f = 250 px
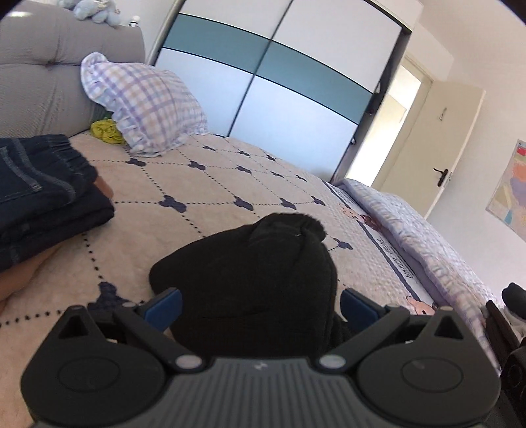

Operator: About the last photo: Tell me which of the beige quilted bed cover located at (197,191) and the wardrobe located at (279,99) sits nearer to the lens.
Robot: The beige quilted bed cover, it seems.
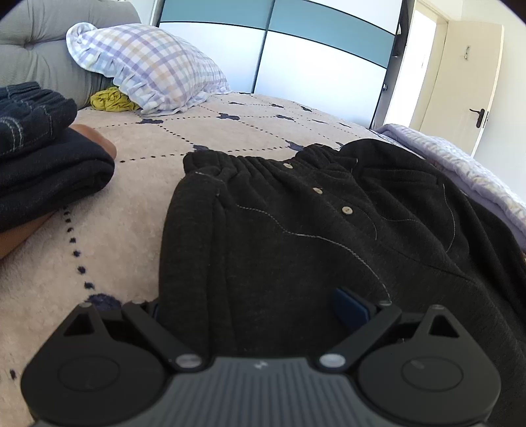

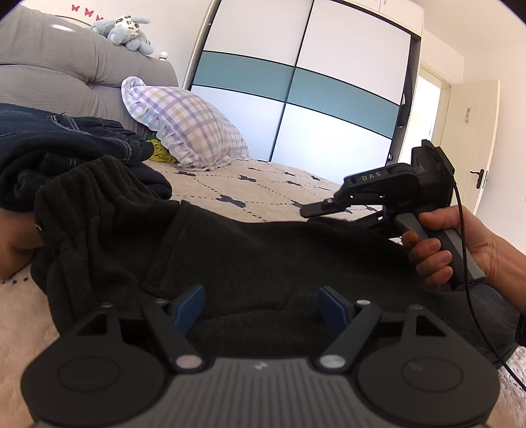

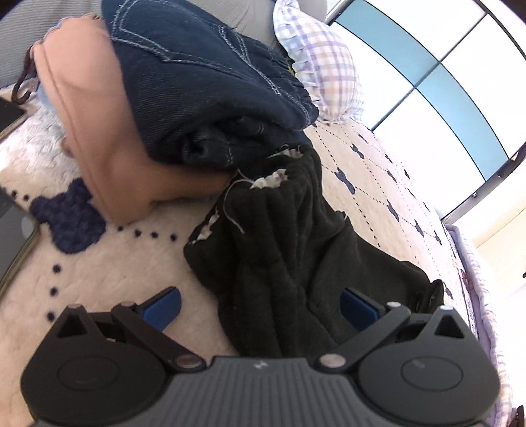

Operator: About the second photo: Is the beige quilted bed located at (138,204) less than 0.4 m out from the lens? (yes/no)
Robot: Yes.
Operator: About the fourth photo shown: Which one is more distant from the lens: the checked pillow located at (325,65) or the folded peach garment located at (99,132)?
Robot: My answer is the checked pillow.
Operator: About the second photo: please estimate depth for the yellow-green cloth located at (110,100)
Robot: Around 0.46 m.
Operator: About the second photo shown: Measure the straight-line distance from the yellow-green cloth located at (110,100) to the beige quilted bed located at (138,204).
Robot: Roughly 0.48 m in a straight line.
